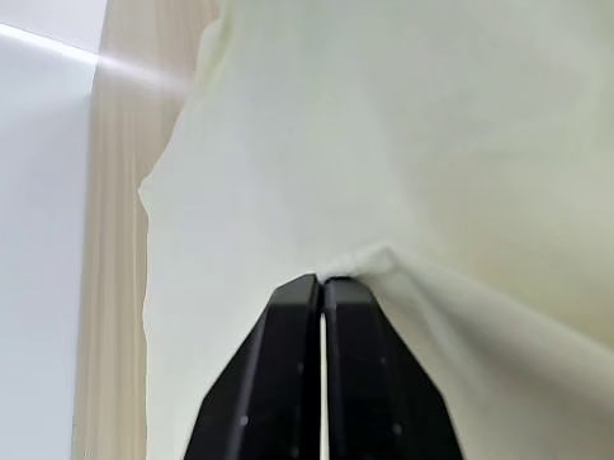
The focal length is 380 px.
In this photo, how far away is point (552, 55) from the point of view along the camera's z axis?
110 millimetres

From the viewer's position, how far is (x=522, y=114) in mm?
112

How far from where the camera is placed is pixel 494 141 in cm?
11.4

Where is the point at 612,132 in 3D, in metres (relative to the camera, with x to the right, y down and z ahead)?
(0.078, -0.025, 0.098)

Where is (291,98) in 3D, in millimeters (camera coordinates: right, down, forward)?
(-8, -66, 195)

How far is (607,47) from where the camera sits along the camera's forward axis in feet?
0.33

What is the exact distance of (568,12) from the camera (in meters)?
0.11

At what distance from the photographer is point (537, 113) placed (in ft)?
0.36

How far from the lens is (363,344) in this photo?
0.07 m

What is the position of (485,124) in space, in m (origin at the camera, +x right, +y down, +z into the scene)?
(0.054, -0.032, 0.116)

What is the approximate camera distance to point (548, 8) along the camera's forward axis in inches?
4.38

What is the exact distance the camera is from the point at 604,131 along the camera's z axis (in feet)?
0.33
